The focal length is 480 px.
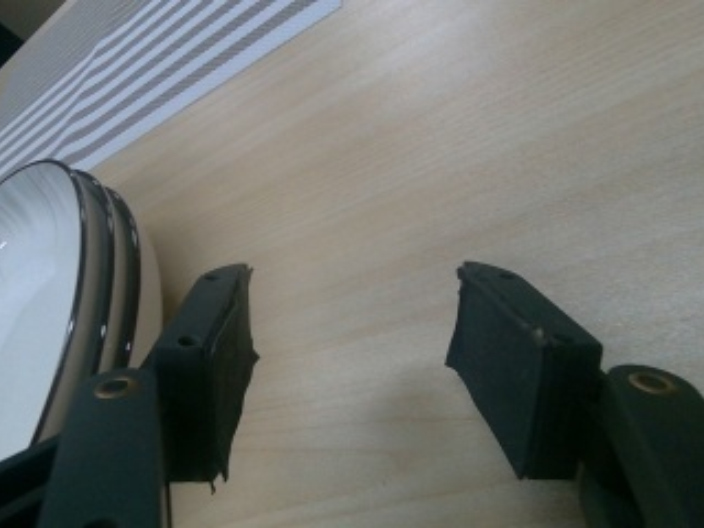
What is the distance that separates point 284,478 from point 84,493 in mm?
92

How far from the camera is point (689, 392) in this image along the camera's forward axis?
6.7cm

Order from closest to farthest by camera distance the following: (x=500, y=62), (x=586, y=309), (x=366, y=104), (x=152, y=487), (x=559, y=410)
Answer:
(x=152, y=487) < (x=559, y=410) < (x=586, y=309) < (x=500, y=62) < (x=366, y=104)

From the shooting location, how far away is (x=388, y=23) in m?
0.18

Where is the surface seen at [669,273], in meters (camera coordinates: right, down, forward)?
(0.065, 0.002, 0.104)

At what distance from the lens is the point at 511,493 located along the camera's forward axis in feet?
0.33

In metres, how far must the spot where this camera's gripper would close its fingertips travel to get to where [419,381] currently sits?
0.03

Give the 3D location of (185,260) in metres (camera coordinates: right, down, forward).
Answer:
(-0.069, -0.001, 0.192)

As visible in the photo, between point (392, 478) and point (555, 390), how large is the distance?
0.06 metres

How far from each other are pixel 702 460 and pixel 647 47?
0.361ft

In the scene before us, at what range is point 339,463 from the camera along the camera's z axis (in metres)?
0.12

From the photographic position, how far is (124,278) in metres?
0.14

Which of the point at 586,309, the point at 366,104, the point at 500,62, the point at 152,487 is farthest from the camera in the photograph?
the point at 366,104

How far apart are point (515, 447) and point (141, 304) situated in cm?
11.1

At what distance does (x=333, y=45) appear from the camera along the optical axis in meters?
0.20

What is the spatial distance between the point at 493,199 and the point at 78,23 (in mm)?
482

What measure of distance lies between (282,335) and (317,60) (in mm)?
119

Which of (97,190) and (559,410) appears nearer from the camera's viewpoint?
(559,410)

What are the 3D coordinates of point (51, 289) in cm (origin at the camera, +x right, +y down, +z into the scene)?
(-13.9, 1.2, 20.9)

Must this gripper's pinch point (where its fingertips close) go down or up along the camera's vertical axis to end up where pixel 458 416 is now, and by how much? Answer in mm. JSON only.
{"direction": "down", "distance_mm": 29}

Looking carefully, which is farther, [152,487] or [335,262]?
[335,262]

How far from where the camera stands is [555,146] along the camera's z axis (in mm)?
129

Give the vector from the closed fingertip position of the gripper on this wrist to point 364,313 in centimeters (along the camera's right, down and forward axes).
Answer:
(0.4, 0.8, 2.5)

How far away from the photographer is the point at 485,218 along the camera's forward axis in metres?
0.13

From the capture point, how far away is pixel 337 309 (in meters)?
0.14

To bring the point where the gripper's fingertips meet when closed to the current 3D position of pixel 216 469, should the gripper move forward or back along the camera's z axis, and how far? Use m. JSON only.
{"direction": "back", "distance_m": 0.039}

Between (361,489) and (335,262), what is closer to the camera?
(361,489)
